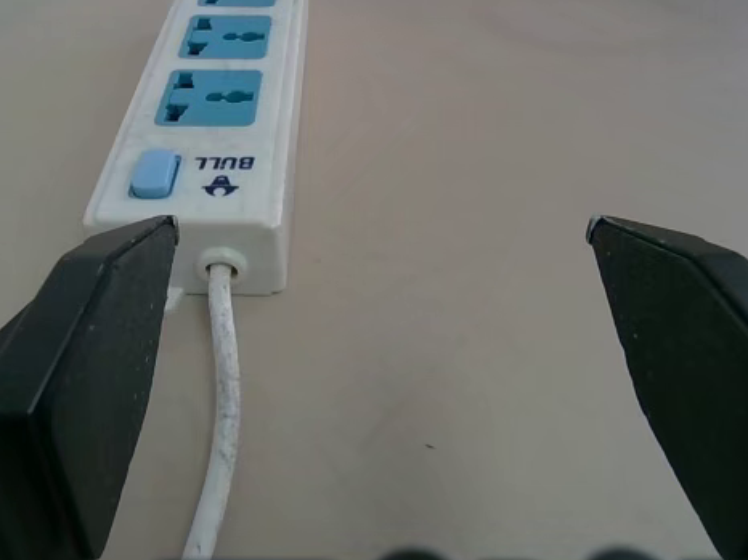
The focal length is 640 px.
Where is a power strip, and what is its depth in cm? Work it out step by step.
Pixel: (204, 145)
Opposite edges: (126, 118), (295, 132)
Size in pixels = sqrt((295 - 126)^2 + (132 - 118)^2) = 170 px
Real size: about 5.6 cm
Distance = focal length * real size / size in pixels = 640 * 5.6 / 170 = 21.1 cm
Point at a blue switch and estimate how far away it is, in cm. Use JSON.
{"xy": [154, 170], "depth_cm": 18.3}
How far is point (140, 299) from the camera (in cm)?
8.6
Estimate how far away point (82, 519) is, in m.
0.066
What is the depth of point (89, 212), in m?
0.176
